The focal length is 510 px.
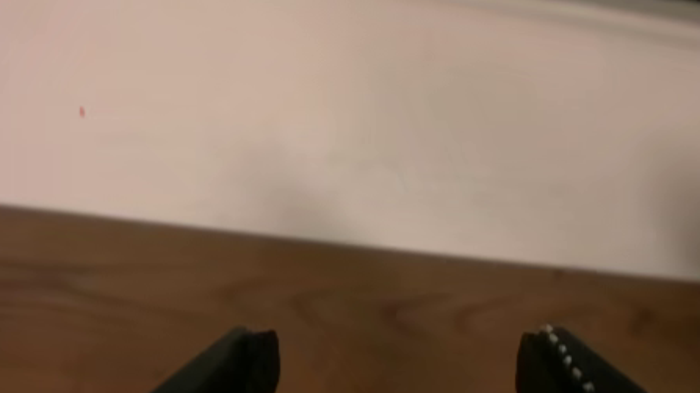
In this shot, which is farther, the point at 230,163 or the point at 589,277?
the point at 589,277

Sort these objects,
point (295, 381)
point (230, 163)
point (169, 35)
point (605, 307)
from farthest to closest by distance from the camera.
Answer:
point (605, 307) > point (230, 163) > point (295, 381) > point (169, 35)

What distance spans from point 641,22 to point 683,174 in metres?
0.23

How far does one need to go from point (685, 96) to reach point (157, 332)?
2.066 feet

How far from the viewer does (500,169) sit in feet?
1.95

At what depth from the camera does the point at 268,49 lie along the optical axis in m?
0.51

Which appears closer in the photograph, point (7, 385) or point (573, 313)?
point (7, 385)

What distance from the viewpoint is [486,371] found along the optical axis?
1.915 feet

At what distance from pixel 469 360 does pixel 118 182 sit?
0.48 meters

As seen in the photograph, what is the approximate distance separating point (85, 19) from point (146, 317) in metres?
0.32

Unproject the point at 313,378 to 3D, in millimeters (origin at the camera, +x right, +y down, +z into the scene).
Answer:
(-37, 196, 564)

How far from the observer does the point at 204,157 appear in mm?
615

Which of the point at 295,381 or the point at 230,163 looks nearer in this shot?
the point at 295,381

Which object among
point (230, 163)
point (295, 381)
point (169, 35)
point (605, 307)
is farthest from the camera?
point (605, 307)

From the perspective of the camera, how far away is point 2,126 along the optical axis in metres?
0.61

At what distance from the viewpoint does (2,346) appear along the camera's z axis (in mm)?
561

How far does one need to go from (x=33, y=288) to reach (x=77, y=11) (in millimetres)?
317

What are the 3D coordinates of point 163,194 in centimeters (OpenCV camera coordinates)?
(-23.1, -0.3, 66.3)

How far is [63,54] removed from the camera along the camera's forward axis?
1.761ft

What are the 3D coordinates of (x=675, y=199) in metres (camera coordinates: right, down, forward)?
(0.414, 0.005, 0.607)

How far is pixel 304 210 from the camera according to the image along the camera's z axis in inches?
26.10

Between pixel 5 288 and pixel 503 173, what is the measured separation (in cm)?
58.4

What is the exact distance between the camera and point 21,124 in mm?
604
